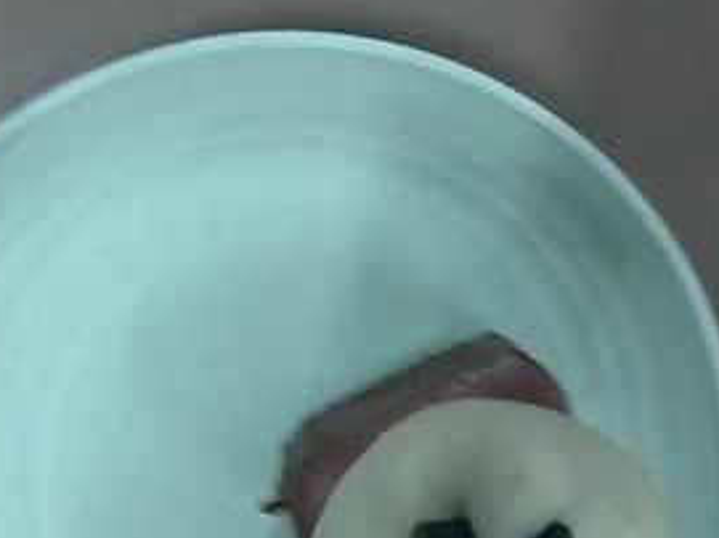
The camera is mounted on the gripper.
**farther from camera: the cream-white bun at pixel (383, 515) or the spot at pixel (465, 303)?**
the spot at pixel (465, 303)

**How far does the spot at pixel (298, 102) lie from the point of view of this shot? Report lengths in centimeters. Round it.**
Depth: 27 cm.

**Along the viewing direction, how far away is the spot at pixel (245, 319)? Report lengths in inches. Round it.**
About 11 in.

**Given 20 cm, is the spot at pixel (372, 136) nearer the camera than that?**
no

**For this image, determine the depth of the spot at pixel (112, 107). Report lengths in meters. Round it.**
Around 0.26 m.

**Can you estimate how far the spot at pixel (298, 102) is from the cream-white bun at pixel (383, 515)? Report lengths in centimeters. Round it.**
I'd say 12 cm.

